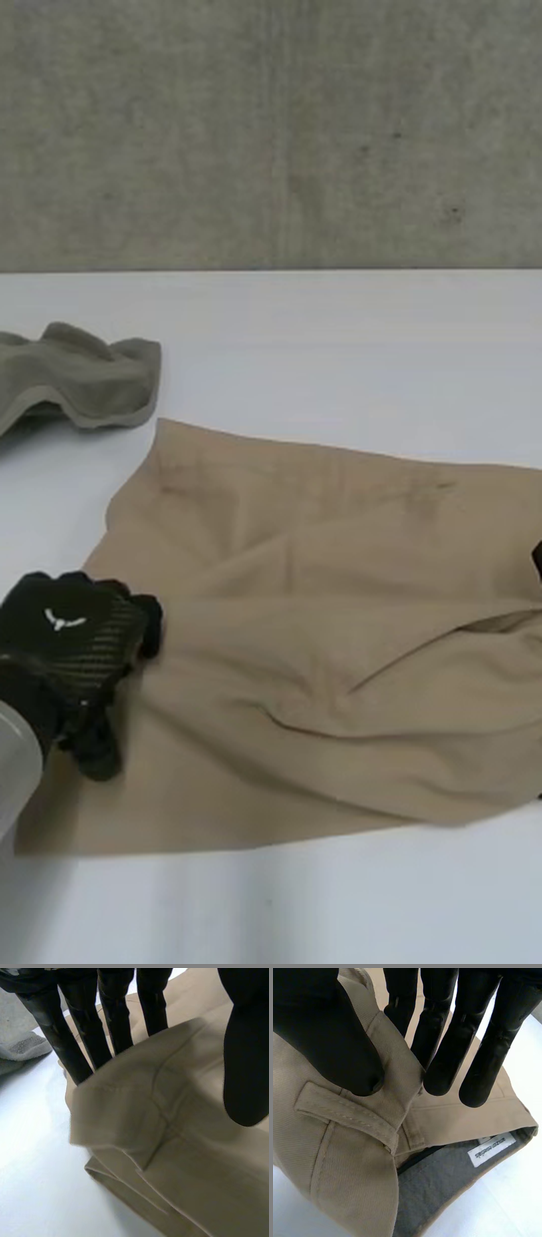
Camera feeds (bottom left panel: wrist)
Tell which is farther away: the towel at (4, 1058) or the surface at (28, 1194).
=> towel at (4, 1058)
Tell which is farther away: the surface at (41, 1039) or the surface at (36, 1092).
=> surface at (41, 1039)
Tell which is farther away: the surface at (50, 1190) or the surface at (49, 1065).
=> surface at (49, 1065)
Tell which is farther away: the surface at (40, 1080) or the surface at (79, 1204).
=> surface at (40, 1080)
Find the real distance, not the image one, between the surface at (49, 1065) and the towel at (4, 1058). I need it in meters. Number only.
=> 0.069
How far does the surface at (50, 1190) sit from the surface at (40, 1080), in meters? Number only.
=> 0.198
